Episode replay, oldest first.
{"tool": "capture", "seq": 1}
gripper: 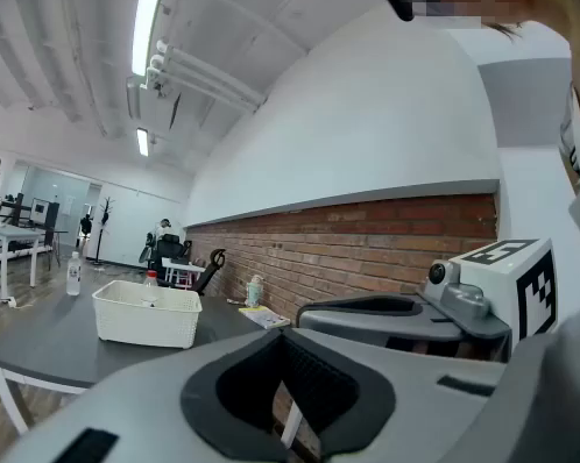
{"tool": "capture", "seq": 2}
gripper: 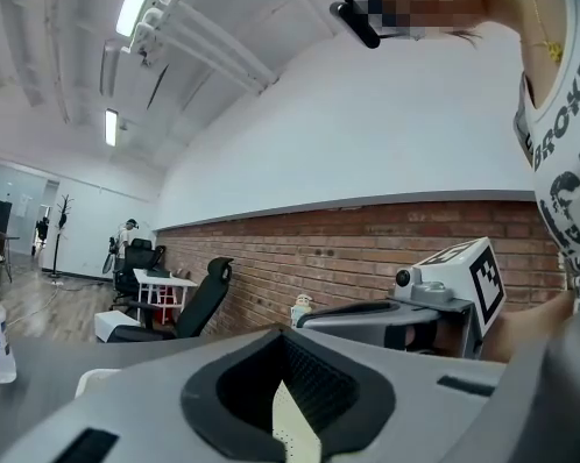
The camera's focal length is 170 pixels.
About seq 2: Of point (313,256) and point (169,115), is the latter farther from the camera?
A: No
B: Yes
B: Yes
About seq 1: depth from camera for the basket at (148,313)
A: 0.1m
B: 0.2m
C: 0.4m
C: 0.4m
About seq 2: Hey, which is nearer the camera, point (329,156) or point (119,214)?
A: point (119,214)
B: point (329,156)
B: point (329,156)
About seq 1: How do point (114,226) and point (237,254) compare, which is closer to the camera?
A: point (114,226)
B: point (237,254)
B: point (237,254)
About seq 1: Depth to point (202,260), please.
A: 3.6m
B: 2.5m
B: 2.5m
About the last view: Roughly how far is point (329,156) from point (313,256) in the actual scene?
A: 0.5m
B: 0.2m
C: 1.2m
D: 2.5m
A: 0.5m
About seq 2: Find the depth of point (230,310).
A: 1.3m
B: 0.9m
A: 1.3m
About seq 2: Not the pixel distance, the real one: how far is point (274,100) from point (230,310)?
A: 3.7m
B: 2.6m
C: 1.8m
C: 1.8m
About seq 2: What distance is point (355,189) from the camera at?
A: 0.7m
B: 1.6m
A: 0.7m
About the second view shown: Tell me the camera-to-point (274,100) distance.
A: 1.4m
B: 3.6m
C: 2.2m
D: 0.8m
A: 1.4m
